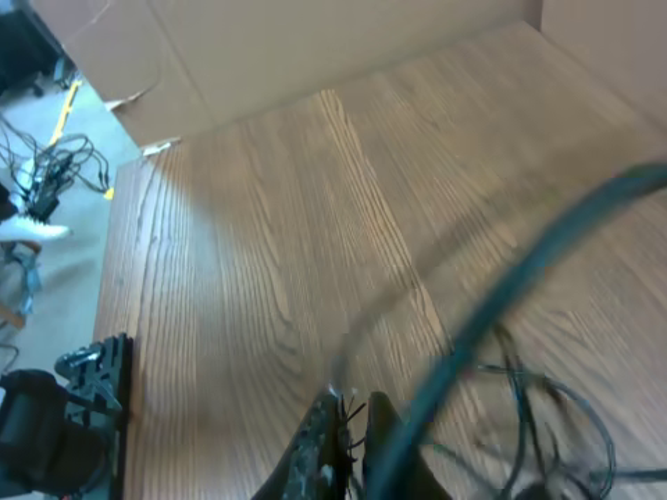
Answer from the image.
From the camera's viewpoint, the farther of the spot at (75, 111) and the spot at (506, 272) is the spot at (75, 111).
Measured from the camera, the closer of the spot at (59, 207) and the spot at (81, 96) is the spot at (59, 207).
The distance from the camera to the spot at (460, 435) is 0.41 m.
When the spot at (467, 167) and the spot at (60, 243) are compared by distance to the camera, the closer is the spot at (467, 167).
The spot at (75, 111) and the spot at (467, 167) sit about 3.15 m from each other.
